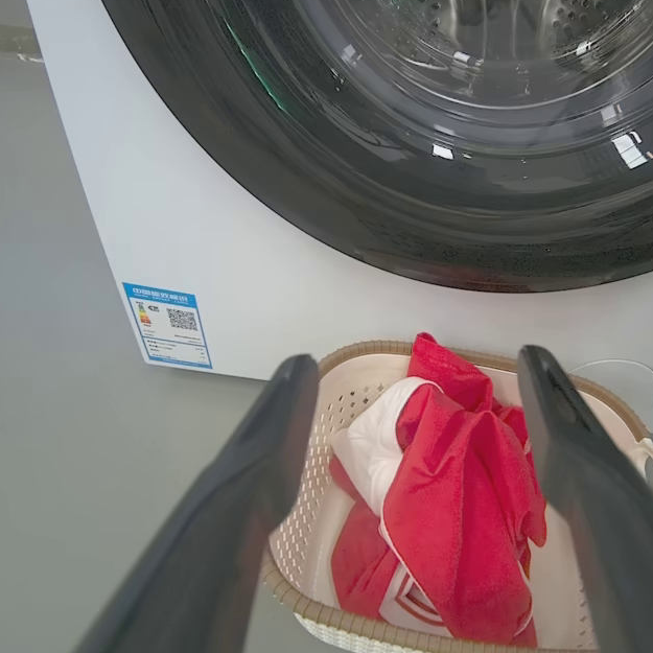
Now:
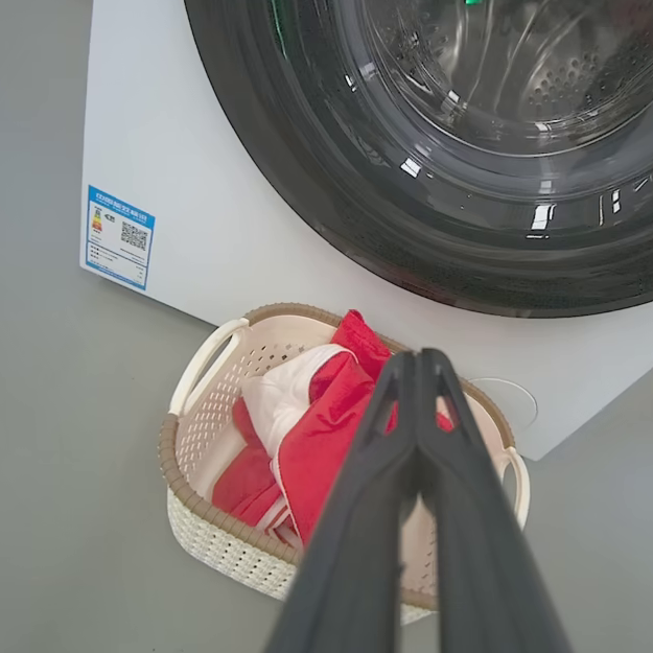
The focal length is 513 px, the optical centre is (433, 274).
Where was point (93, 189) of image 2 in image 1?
[128, 285]
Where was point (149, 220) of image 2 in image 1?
[191, 300]
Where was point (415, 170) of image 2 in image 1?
[448, 154]
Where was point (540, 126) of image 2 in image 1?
[577, 53]
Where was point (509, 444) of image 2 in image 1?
[641, 435]
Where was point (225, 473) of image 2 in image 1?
[338, 542]
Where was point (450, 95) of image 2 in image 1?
[458, 56]
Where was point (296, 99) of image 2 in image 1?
[284, 123]
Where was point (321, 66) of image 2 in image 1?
[299, 76]
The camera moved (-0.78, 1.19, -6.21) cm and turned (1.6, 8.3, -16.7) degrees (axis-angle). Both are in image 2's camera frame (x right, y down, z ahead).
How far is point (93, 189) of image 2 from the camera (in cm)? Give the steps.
In image 1: (128, 285)
Lens distortion: too large to triangulate
Depth by eye: about 46.0 cm
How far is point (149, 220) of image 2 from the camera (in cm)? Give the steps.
In image 1: (191, 300)
Lens distortion: small
With the camera's turn undone = (191, 300) rotated by (-1.6, -8.3, 16.7) degrees = (95, 229)
Shift in x = 95 - 149 = -54 px
Pixels from centre = 95 - 433 = -338 px
Depth = (focal length * move right - pixels from centre * move ahead) / shift = (513 * (-0.78) - (-338) * (-6.21)) / (-54) = (-400.14 - 2098.98) / (-54) = -2499.12 / (-54) = 46.3 cm
